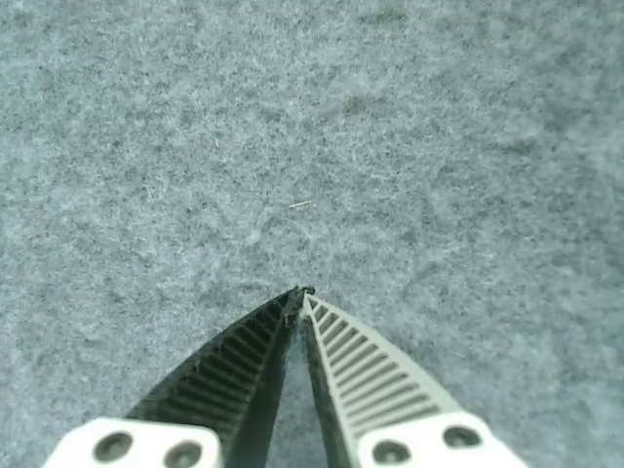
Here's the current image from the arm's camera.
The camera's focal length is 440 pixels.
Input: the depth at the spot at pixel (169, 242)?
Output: 148 millimeters
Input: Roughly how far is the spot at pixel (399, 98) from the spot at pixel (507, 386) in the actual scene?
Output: 92 millimeters
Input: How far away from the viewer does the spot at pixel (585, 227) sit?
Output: 127 millimeters
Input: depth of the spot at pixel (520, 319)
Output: 127 millimeters
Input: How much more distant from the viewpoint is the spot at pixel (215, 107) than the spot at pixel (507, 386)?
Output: 25 millimeters
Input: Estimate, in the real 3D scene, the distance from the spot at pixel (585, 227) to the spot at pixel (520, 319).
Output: 32 millimeters
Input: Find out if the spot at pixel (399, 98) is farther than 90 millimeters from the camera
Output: Yes
